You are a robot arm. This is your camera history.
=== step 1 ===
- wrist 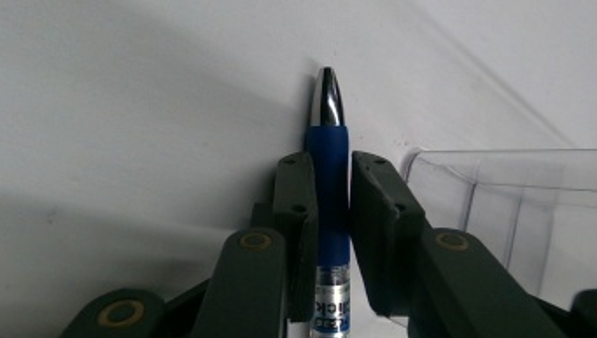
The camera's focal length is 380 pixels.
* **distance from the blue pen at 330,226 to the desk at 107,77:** 0.060 meters
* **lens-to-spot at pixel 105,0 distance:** 0.081 meters
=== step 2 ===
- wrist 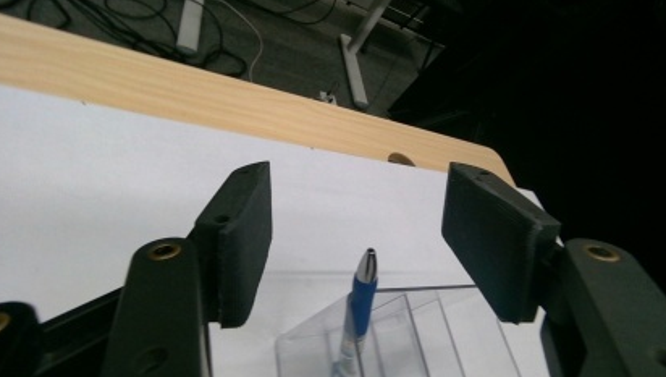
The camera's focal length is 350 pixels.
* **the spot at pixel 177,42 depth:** 1.239 meters
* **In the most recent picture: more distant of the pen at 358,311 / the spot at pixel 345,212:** the spot at pixel 345,212
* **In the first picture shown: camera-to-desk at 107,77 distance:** 0.081 meters
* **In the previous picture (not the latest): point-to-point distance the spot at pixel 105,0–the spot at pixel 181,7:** 0.016 meters
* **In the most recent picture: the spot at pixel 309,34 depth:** 1.707 meters
